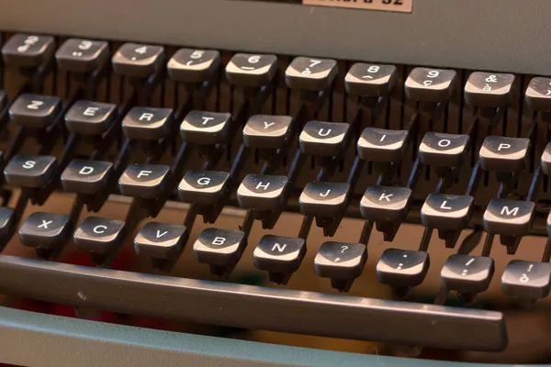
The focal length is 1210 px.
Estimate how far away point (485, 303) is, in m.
0.305
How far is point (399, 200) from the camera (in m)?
0.282
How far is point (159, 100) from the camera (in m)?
0.331
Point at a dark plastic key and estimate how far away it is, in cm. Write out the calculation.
Location: (82, 55)
Edges: (55, 58), (108, 52)
Size in pixels = sqrt((108 - 55)^2 + (58 - 52)^2) = 53 px
Real size ≈ 1.4 cm
Distance from the camera = focal length * real size / size in pixels = 1210 * 1.4 / 53 = 32.0 cm
